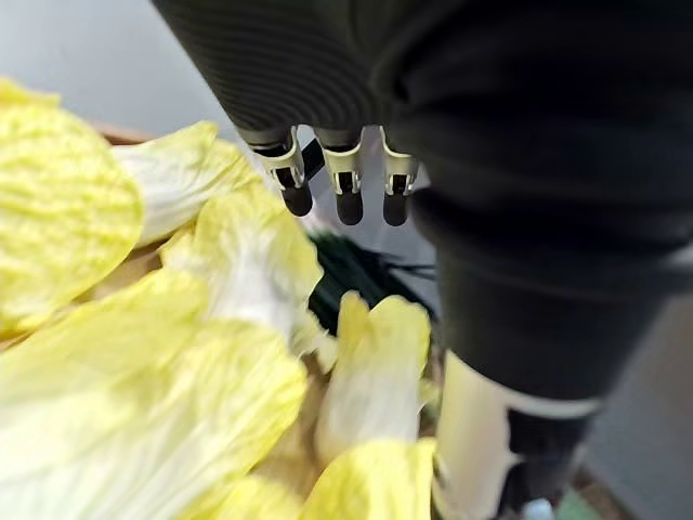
Is point 379,118 nearer than 3 centimetres to the camera or not? True or false? False.
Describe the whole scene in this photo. Pale yellow and white cabbage leaves fill the left and lower part of the view. Black robot hardware with dark-tipped, light-coloured fingers reaches in from the top and right. A plain grey surface and something dark green are visible behind them.
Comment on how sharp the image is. The image is somewhat blurry in places, especially on the nearest leaves and the robot hardware at the right.
Depth to point 582,405, please. 6.6 centimetres, roughly.
How far off is point 108,442 from whoever took this picture? The camera is 10.7 centimetres from point 108,442.
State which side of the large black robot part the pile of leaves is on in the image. The pile of leaves is to the left of the large black robot part.
Which is closer to where the photo was taken from, point 205,31 or the cabbage leaves at pixel 130,413? That would be point 205,31.
